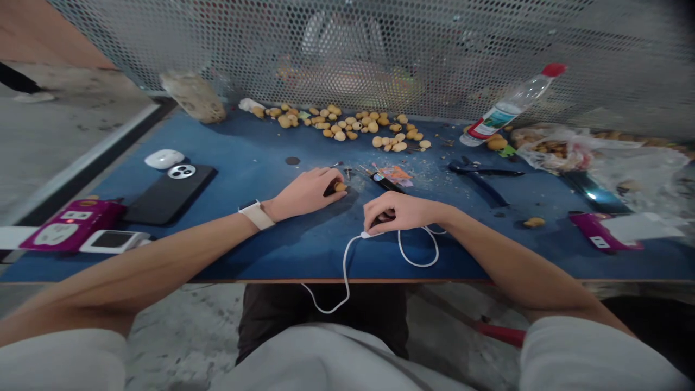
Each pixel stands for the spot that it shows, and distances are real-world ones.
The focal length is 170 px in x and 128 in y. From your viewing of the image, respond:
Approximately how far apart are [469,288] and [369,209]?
121.0cm

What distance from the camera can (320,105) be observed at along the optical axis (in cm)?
49.4

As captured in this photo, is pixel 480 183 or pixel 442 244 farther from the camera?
pixel 480 183

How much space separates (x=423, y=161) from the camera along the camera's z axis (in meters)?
0.431

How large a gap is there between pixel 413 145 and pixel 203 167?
20.05 inches

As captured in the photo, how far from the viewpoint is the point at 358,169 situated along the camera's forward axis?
1.274 feet

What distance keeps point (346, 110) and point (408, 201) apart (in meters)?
0.436

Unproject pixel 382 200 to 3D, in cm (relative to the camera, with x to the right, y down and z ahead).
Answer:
(6.3, 0.6, 27.7)

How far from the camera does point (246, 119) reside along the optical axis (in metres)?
0.465

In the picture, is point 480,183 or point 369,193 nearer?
point 369,193

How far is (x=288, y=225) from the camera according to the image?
0.300 meters

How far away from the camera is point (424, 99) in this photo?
1.692ft

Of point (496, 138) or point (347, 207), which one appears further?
point (496, 138)

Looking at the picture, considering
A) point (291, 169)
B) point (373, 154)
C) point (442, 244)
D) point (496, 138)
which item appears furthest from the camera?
point (496, 138)

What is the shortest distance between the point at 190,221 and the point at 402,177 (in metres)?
0.427

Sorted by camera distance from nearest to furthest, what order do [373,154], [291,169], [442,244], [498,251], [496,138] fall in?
1. [498,251]
2. [442,244]
3. [291,169]
4. [373,154]
5. [496,138]

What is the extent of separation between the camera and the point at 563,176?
458 millimetres

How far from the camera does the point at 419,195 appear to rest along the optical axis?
1.215ft

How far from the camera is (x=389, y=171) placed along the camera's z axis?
39.6 cm

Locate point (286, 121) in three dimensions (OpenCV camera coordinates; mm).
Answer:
(-153, -267, 443)

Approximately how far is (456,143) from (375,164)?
283 millimetres

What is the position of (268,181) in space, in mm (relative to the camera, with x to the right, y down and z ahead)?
(-158, -44, 349)

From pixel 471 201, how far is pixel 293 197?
14.97 inches
